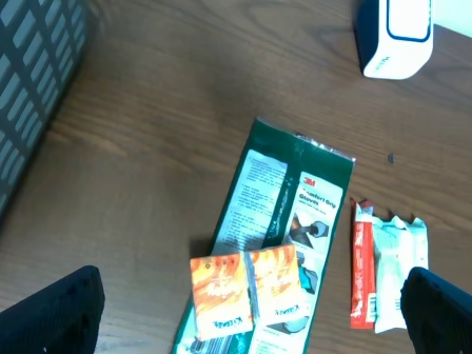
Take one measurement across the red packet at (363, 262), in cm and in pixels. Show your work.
Physical span ~ 14.6 cm
Endpoints: (363, 202), (363, 328)
Span in pixels = 328 - 202 = 126 px
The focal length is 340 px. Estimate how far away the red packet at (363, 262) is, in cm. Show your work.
Distance = focal length * physical span / span in pixels = 340 * 14.6 / 126 = 39.4 cm
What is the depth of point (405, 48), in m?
0.458
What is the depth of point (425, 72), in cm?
53.7
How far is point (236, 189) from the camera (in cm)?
40.0
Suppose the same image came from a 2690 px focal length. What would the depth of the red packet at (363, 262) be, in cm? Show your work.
Distance = focal length * physical span / span in pixels = 2690 * 14.6 / 126 = 311.7 cm
